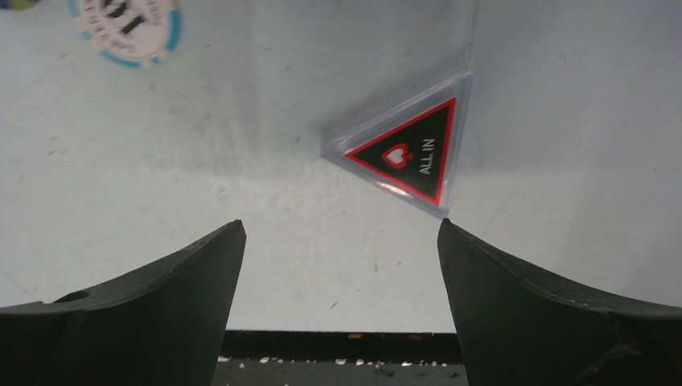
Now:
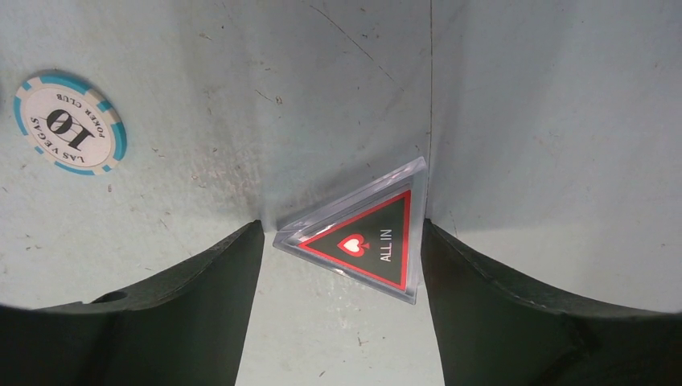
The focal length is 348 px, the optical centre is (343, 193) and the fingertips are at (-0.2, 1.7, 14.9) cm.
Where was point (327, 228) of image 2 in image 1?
[374, 137]
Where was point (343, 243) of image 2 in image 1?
[387, 153]
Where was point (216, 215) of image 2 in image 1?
[257, 121]
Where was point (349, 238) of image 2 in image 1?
[394, 147]
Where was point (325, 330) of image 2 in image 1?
[345, 255]
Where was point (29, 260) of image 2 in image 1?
[49, 167]
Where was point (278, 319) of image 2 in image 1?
[300, 241]
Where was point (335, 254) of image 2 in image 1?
[379, 165]
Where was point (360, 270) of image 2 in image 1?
[400, 183]
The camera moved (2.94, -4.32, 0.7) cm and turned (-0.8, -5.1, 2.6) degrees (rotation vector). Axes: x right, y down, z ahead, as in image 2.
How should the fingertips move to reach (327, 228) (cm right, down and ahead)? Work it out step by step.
In image 1: (374, 137)
Lens distortion: small
With the camera's turn undone = (374, 137) rotated by (0.8, 5.1, -2.6) degrees = (403, 129)
Parallax in y = 129 - 228 = -99 px
Pixels from centre = 129 - 193 = -64 px
Depth = (focal length * move down - pixels from centre * move ahead) / parallax = (348 * (-4.32) - (-64) * 0.7) / (-99) = (-1503.36 - (-44.8)) / (-99) = -1458.56 / (-99) = 14.7 cm
Right of the camera = (x - centre x) * depth / focal length = (327 - 343) * 14.7 / 348 = -0.7 cm
Down from the camera = (y - centre y) * depth / focal length = (228 - 193) * 14.7 / 348 = 1.5 cm
From the fingertips = (right, down, depth) - fingertips = (-0.7, 1.5, 14.7) - (-0.2, 1.7, 14.9) = (-0.5, -0.2, -0.2) cm
Is that point where the fingertips would close? yes
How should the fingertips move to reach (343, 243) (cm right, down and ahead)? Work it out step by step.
In image 1: (387, 153)
Lens distortion: small
With the camera's turn undone = (387, 153) rotated by (0.8, 5.1, -2.6) degrees = (417, 145)
Parallax in y = 145 - 243 = -98 px
Pixels from centre = 145 - 193 = -48 px
Depth = (focal length * move down - pixels from centre * move ahead) / parallax = (348 * (-4.32) - (-48) * 0.7) / (-98) = (-1503.36 - (-33.6)) / (-98) = -1469.76 / (-98) = 15.0 cm
Right of the camera = (x - centre x) * depth / focal length = (343 - 343) * 15.0 / 348 = 0.0 cm
Down from the camera = (y - centre y) * depth / focal length = (243 - 193) * 15.0 / 348 = 2.2 cm
From the fingertips = (right, down, depth) - fingertips = (0.0, 2.2, 15.0) - (-0.2, 1.7, 14.9) = (0.2, 0.5, 0.1) cm
Is that point where the fingertips would close? yes
